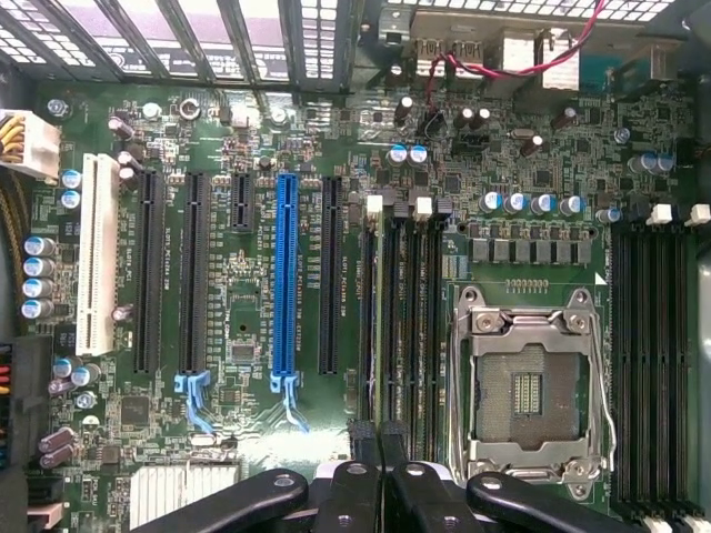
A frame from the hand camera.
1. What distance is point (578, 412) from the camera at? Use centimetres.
21.3 cm.
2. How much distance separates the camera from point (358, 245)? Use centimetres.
20.9 cm.
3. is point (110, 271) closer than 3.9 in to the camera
No.
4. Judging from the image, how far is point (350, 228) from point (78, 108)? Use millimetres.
138 mm.
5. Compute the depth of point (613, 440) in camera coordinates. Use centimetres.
21.0 cm.
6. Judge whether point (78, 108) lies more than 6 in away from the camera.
Yes.
